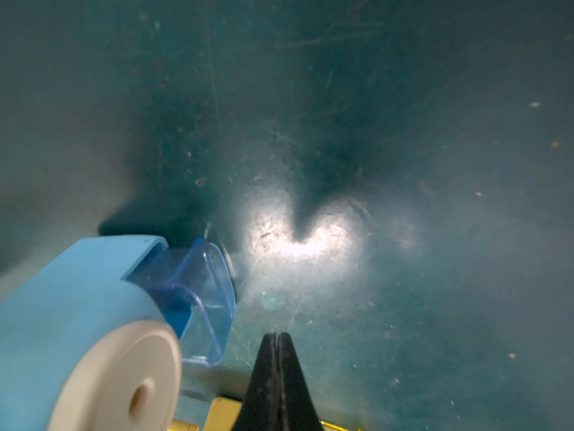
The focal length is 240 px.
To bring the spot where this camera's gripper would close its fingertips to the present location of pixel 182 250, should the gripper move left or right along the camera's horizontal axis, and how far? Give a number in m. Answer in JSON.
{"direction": "left", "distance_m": 0.045}

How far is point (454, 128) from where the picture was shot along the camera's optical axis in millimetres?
86

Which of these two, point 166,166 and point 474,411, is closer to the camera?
point 166,166

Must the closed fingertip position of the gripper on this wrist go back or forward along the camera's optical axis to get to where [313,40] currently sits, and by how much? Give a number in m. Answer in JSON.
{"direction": "back", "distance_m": 0.018}

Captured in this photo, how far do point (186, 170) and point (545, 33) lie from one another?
0.124 metres

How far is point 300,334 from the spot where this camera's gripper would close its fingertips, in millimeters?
60

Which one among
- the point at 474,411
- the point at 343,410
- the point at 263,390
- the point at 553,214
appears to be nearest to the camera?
the point at 263,390

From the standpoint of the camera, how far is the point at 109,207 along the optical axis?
120 mm

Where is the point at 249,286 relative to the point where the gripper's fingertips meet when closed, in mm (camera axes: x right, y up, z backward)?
(-14, 13, -40)

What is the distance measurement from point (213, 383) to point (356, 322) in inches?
5.35

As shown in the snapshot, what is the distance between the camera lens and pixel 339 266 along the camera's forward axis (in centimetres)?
12.1

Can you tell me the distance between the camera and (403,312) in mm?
130

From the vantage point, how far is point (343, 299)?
0.430 ft

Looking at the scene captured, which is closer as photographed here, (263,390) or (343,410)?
(263,390)

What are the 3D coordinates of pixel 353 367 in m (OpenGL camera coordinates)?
(0.042, -0.091, -0.160)

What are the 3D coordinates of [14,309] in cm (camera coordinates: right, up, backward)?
(-10.6, -3.4, -8.5)

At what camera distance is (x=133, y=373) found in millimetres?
82

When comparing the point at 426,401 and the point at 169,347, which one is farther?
the point at 426,401

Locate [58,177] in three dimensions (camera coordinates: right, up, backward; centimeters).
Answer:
(-11.8, 1.8, -11.5)

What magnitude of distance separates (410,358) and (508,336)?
4.8 centimetres

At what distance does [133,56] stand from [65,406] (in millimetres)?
108

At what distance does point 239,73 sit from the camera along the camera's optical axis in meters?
0.084

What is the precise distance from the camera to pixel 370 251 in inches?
4.50

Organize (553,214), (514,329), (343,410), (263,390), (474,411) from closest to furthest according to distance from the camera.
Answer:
(263,390), (553,214), (514,329), (474,411), (343,410)

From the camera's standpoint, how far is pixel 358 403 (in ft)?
0.594

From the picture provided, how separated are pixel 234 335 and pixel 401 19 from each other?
6.72 inches
